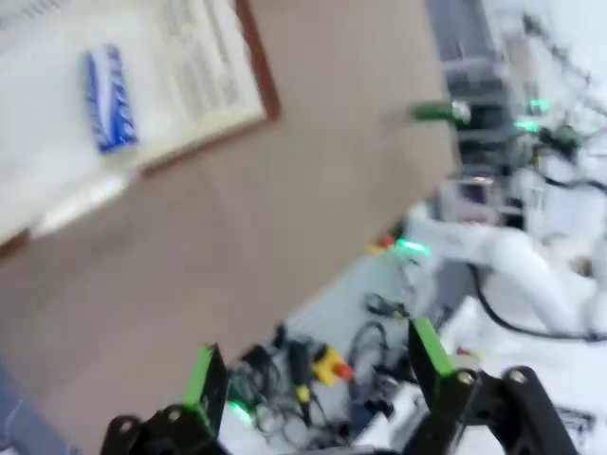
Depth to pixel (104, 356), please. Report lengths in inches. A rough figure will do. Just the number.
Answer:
16
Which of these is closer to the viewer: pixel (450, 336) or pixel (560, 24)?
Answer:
pixel (450, 336)
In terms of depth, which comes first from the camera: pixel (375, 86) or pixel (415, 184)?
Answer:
pixel (375, 86)
